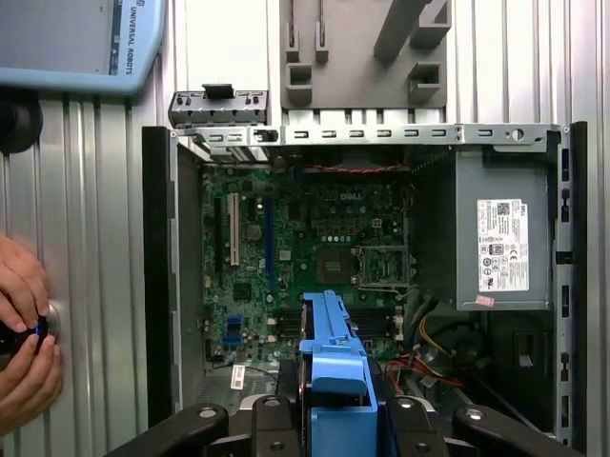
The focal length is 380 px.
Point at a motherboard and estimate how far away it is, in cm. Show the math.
Pixel: (287, 233)
Edge pixels: (204, 264), (410, 263)
Apparent size = sqrt((410 - 204)^2 + (264 - 263)^2) = 206 px
Actual size ≈ 24.5 cm
Distance = focal length * actual size / apparent size = 380 * 24.5 / 206 = 45.2 cm
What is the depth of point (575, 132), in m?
0.302
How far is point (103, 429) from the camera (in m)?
0.482
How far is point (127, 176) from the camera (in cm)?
47.5
